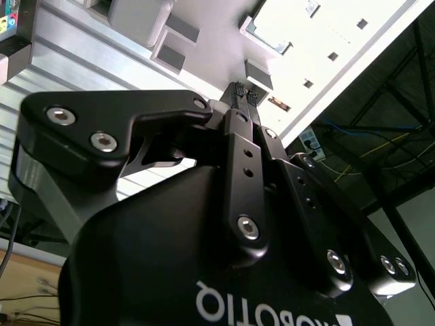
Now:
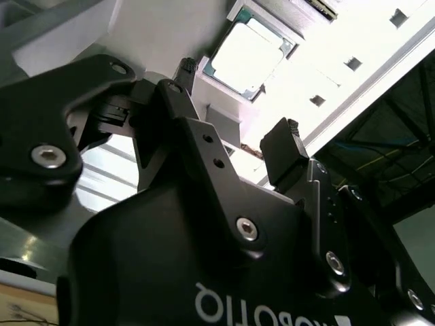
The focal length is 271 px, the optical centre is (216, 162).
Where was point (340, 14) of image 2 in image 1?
out of view
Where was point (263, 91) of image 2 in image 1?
[291, 45]
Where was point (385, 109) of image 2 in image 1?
[388, 97]
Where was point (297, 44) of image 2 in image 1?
[319, 5]
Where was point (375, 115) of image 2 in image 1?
[378, 103]
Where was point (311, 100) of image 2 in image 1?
[328, 56]
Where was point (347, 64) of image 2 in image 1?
[357, 24]
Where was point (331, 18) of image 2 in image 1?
out of view
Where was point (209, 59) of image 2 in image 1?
[252, 18]
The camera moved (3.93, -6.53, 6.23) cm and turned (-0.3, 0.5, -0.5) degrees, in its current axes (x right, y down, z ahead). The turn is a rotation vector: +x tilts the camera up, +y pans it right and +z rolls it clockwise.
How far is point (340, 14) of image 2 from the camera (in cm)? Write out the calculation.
Match in image 1: out of view, so can't triangulate
Depth ≈ 19.1 cm
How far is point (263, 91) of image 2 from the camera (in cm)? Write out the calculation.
Match in image 1: (291, 45)
Lens distortion: small
Corrected for the turn = (291, 45) rotated by (0.3, -0.5, 0.5) degrees = (290, 44)
Parallax in y = 44 − 91 = -47 px
Pixels from centre = 44 − 162 = -118 px
Depth = (focal length × move down − pixels from centre × move ahead) ÷ parallax = (271 × (-6.53) − (-118) × 6.23) ÷ (-47) = (-1769.63 − (-735.14)) ÷ (-47) = -1034.49 ÷ (-47) = 22.0 cm
